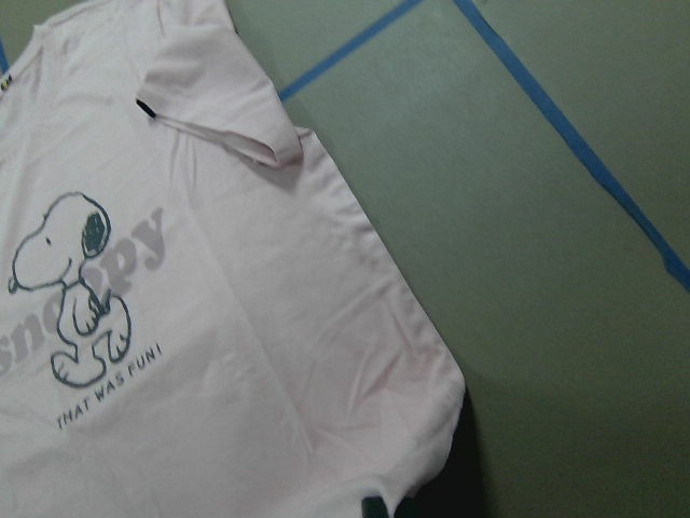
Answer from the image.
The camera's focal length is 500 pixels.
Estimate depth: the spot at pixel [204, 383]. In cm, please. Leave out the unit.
36.6
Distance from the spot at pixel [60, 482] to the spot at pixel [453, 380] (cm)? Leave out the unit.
31.6
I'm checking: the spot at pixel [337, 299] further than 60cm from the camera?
No
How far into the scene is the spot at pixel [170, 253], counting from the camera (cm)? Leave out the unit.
40.2
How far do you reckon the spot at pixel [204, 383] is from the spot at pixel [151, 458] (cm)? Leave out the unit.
6.7
